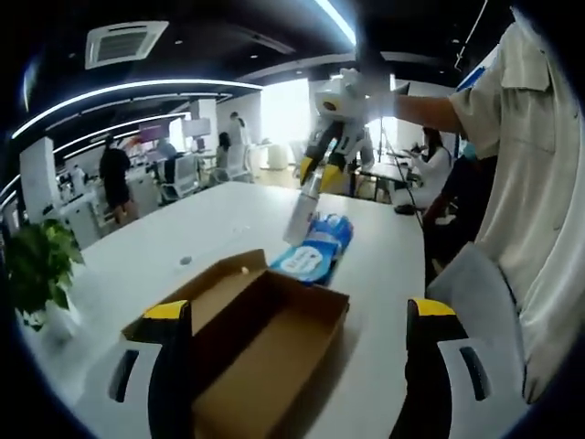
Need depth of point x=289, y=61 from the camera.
Roughly 334.5 centimeters from the viewpoint.
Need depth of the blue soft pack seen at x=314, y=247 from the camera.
Roughly 48.0 centimeters from the viewpoint.
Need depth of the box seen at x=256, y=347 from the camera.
Roughly 26.5 centimeters from the viewpoint.
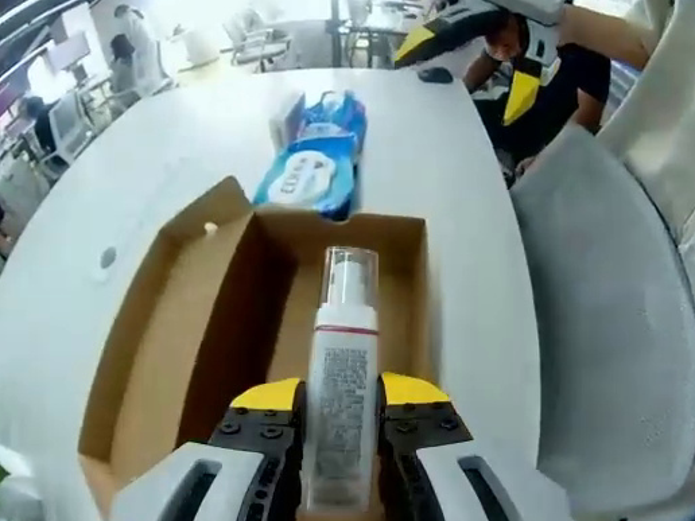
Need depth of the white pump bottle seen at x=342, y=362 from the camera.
Roughly 10.5 centimeters from the viewpoint.
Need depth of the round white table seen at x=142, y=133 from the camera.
Roughly 56.7 centimeters from the viewpoint.
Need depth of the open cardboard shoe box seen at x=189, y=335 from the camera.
Roughly 19.1 centimeters from the viewpoint.
